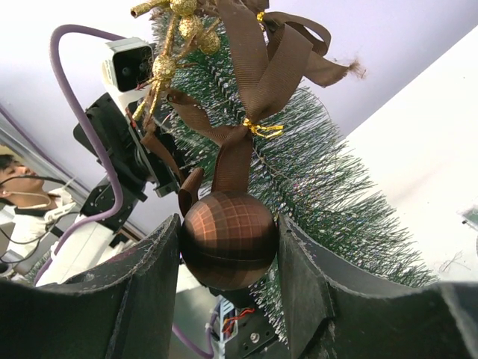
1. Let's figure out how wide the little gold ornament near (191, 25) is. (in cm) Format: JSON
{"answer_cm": 1.3}
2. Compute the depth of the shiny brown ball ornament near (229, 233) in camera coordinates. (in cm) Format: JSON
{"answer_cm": 12.2}
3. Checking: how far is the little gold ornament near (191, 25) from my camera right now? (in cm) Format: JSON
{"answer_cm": 15.5}
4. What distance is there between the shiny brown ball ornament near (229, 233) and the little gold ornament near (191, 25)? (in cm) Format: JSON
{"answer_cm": 11.2}
